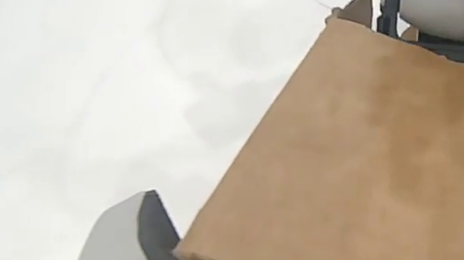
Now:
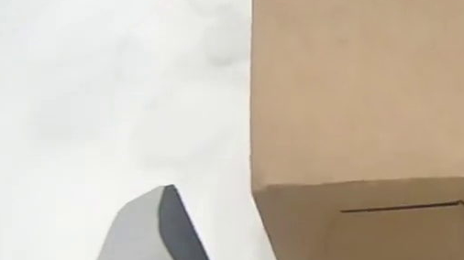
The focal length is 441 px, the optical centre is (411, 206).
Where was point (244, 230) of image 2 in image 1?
out of view
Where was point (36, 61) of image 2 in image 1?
[4, 85]
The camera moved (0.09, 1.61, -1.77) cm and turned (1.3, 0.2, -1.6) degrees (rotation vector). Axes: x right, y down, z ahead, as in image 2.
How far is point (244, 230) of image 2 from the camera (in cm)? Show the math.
Match in image 1: out of view, so can't triangulate
Depth: about 17.7 cm
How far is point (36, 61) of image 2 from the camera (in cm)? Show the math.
Match in image 1: (4, 85)
Lens distortion: too large to triangulate
Depth: about 21.8 cm
